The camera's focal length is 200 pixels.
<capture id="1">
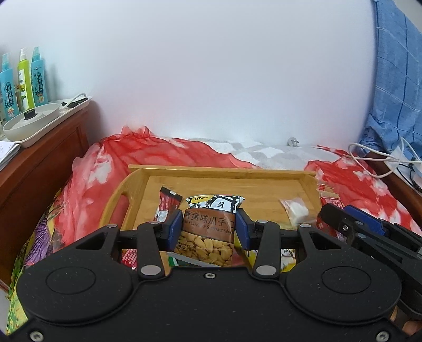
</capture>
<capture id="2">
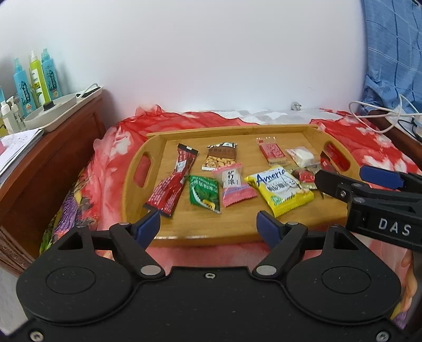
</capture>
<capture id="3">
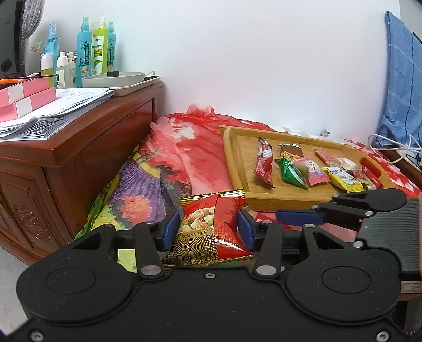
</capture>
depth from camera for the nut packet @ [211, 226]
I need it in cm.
about 12.4 cm

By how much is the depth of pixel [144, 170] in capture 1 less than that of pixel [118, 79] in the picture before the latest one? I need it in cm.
19.5 cm

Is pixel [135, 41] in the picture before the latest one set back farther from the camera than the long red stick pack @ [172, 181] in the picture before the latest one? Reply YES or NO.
YES

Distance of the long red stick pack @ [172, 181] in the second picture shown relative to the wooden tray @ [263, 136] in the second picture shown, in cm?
about 21.9 cm

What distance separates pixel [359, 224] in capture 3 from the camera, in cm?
about 12.8 cm

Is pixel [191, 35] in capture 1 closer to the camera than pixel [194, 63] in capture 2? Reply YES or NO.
YES

